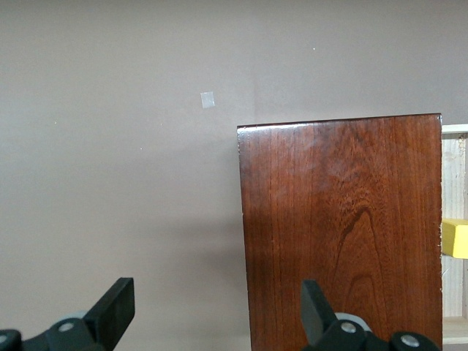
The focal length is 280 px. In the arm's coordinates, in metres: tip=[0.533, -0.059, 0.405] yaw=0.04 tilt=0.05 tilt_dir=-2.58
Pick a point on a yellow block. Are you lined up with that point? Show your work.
Yellow block: pixel (454, 228)
Going straight down, the gripper lands at: (239, 187)
Offset right in the image ≈ 0.310 m
Offset up in the image ≈ -0.039 m
Image right, in the arm's axes = (cos(yaw), sin(yaw)) = (cos(0.04), sin(0.04)) = (0.999, 0.040)
Image up, in the arm's axes = (-sin(yaw), cos(yaw)) = (-0.040, 0.999)
Move = offset right × image right + offset up × image up = 0.310 × (0.999, 0.040) + (-0.039) × (-0.040, 0.999) = (0.311, -0.027) m
Target = tip + move = (0.533, -0.059) + (0.311, -0.027) = (0.844, -0.086) m
Length of the move = √(0.311² + (-0.027)²) = 0.312 m
Lined up (within 0.02 m)? 0.312 ≥ 0.02, so no
